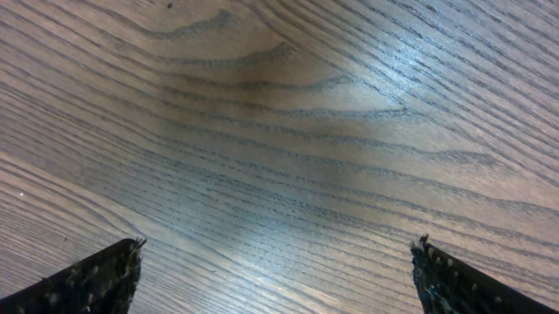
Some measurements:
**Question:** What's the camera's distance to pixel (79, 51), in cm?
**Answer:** Roughly 13.7 cm from the viewpoint.

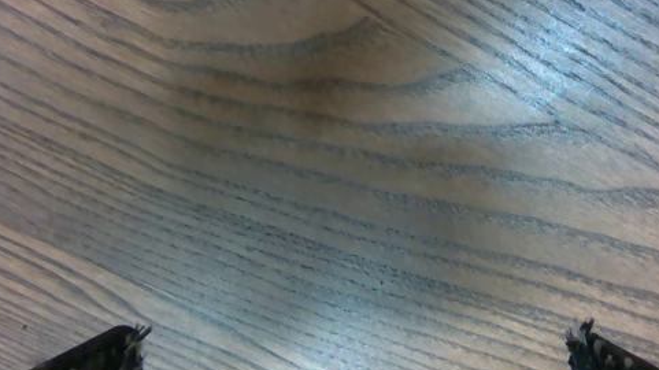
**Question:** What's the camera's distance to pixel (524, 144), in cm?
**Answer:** Roughly 13.5 cm from the viewpoint.

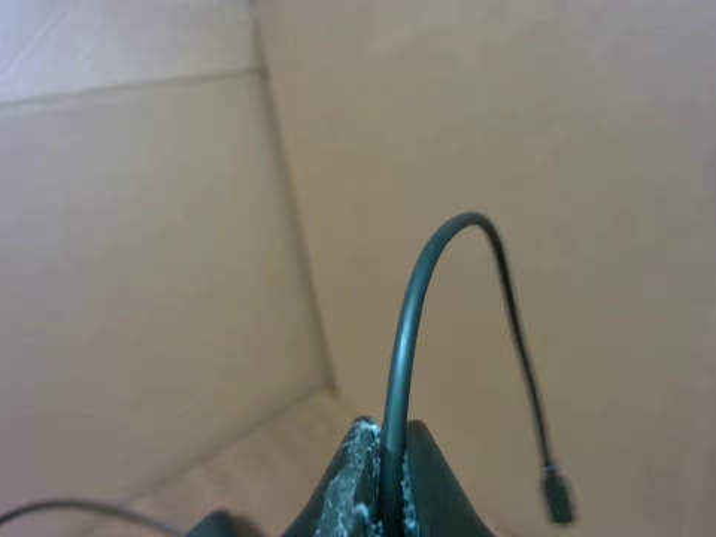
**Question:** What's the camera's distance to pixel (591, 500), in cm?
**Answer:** Roughly 51.3 cm from the viewpoint.

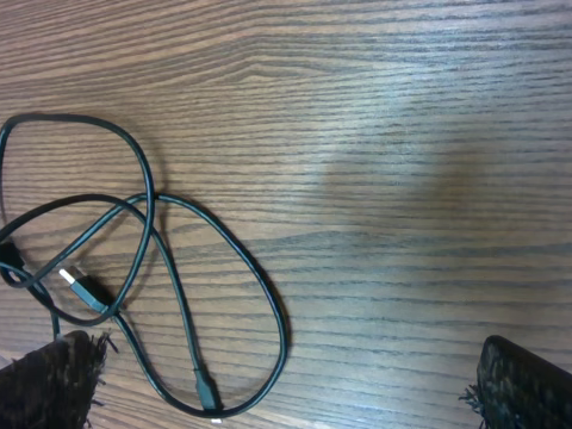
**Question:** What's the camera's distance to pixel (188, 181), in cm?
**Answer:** Roughly 23.0 cm from the viewpoint.

